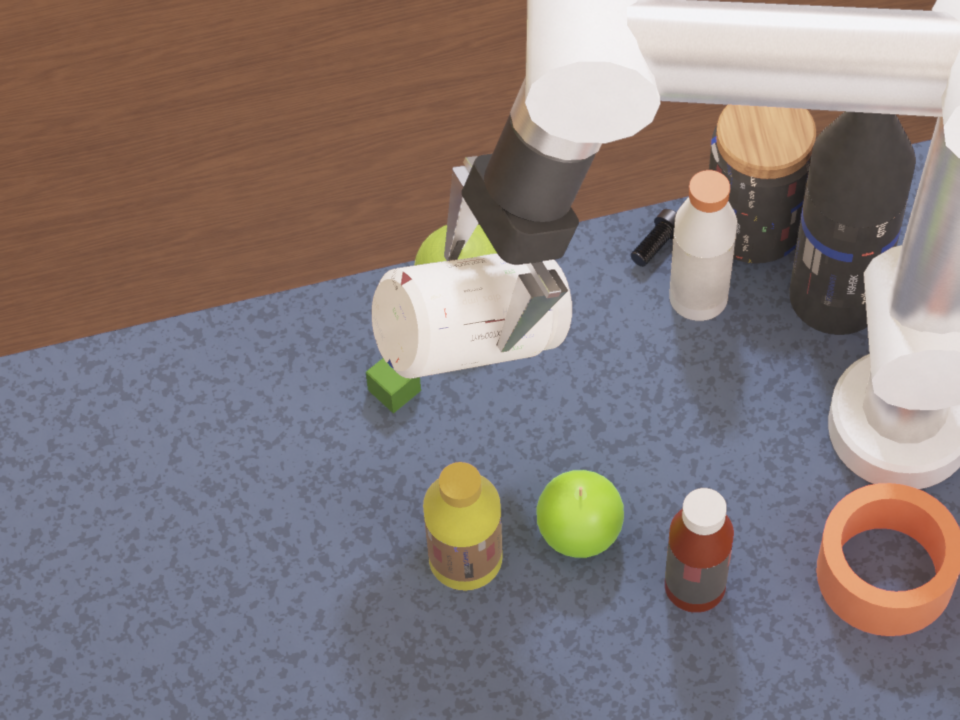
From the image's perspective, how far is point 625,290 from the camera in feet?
5.965

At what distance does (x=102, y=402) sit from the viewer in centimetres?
177.7

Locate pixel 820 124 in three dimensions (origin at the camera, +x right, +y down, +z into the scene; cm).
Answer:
(43.0, -29.7, 283.1)

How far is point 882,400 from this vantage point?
166.6 centimetres

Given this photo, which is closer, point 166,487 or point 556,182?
point 556,182

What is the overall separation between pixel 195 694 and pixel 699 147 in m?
1.368

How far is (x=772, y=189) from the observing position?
68.27 inches

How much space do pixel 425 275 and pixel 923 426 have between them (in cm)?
40.0

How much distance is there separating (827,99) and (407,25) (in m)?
1.611

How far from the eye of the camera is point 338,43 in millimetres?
2921

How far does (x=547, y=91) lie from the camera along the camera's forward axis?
1.403 m

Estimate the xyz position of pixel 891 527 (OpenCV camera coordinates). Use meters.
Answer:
(0.311, 0.127, 1.697)

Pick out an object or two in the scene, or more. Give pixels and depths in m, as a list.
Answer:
- bolt [655, 238]: 1.821 m

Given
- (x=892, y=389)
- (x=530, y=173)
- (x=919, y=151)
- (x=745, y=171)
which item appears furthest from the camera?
(x=919, y=151)

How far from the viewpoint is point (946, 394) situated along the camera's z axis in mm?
1608

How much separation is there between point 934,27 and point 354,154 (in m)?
1.539

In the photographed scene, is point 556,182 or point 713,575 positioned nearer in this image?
point 556,182

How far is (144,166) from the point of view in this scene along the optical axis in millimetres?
2826
